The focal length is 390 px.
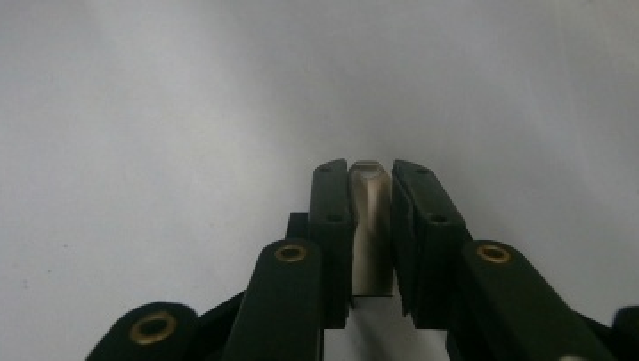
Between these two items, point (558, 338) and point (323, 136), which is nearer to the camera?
point (558, 338)

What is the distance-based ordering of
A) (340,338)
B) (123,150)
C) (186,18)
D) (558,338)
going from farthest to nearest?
(186,18), (123,150), (340,338), (558,338)

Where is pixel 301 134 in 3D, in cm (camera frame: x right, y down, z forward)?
(-0.5, -1.4, 12.2)

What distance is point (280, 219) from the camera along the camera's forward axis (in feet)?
0.364

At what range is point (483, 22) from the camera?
138mm

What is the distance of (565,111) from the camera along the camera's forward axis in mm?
122

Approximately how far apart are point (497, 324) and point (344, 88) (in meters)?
0.092

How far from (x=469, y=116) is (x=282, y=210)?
0.067m

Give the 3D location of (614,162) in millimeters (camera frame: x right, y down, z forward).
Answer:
(92, -6, 114)

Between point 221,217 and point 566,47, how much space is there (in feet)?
0.430

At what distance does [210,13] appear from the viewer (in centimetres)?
14.3

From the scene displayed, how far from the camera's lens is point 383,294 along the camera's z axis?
0.291 feet

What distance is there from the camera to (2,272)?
4.23 inches

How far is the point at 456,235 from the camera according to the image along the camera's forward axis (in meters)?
0.071

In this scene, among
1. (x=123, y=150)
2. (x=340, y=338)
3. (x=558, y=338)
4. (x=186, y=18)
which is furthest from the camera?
(x=186, y=18)

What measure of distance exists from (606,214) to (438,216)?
0.228ft

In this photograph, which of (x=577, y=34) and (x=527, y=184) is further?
(x=577, y=34)

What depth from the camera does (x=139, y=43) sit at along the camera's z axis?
5.42 inches

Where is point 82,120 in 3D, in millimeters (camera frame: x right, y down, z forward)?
(-75, -19, 126)

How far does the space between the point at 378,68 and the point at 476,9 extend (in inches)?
1.83

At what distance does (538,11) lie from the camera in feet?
0.457

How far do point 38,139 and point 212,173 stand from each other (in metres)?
0.056

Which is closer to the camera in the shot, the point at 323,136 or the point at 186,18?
the point at 323,136
